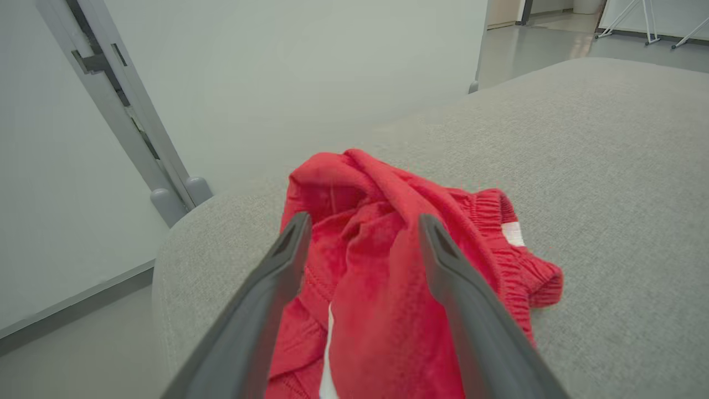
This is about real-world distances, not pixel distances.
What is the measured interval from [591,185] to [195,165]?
0.65m

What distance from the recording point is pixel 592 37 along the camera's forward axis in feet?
8.53

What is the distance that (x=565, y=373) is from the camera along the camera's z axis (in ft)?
0.46

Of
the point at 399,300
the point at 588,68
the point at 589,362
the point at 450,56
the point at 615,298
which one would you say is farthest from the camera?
the point at 450,56

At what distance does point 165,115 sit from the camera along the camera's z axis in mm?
499

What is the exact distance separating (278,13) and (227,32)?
0.354ft

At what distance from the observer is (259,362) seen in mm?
64

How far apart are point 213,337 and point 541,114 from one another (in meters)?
0.47

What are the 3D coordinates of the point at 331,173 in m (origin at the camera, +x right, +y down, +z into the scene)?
(-0.013, -0.015, 0.165)

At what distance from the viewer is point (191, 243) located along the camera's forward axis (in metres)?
0.27

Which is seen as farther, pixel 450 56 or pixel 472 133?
pixel 450 56

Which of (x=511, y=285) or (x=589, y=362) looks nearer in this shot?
(x=511, y=285)

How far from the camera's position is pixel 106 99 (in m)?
0.44

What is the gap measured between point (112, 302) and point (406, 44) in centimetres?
97.3

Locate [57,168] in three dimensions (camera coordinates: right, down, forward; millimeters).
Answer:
(-508, -53, 443)

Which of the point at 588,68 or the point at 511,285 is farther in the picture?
the point at 588,68

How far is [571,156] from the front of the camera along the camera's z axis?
0.30 m

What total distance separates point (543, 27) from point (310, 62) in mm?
3777

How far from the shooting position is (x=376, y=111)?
0.77m

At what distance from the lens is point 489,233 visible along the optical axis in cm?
14.8

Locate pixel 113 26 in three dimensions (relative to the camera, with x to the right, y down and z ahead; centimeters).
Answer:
(-37.5, -27.0, 40.4)

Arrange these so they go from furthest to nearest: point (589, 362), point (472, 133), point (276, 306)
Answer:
point (472, 133) > point (589, 362) > point (276, 306)
